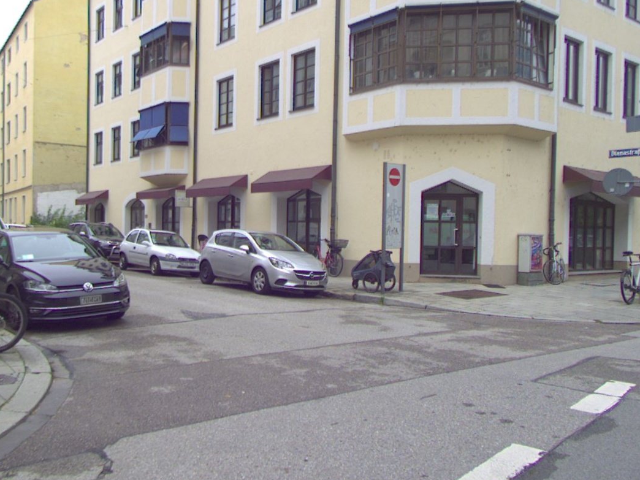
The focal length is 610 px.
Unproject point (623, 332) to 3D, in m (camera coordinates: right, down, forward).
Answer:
(4.74, 1.41, 10.60)

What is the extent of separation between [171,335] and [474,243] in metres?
11.1

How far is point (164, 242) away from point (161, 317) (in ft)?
34.7

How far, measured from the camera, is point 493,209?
16.8 meters

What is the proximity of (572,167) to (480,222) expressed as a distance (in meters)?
3.50

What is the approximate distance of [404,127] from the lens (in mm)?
16643

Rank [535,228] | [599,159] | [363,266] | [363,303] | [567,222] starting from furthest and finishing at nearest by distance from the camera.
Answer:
[599,159] → [567,222] → [535,228] → [363,266] → [363,303]

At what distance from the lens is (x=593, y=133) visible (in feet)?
65.5

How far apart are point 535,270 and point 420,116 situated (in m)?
4.94

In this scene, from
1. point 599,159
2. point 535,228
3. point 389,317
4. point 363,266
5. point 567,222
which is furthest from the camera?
point 599,159

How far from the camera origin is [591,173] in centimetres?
1859

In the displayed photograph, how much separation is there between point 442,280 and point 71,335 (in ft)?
36.3

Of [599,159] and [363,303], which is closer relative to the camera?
[363,303]

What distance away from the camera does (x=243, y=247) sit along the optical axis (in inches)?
567

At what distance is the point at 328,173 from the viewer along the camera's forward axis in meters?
18.6

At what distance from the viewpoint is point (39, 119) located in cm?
4051

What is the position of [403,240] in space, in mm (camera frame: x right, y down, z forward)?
(1873, 10, 14746)

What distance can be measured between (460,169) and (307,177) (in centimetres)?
431

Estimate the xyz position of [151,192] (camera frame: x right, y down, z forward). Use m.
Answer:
(-7.27, -1.98, 25.55)

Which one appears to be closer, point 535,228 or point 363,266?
point 363,266

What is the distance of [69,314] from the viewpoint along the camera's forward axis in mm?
8258

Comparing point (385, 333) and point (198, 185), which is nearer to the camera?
point (385, 333)

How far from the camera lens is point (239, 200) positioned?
22982mm
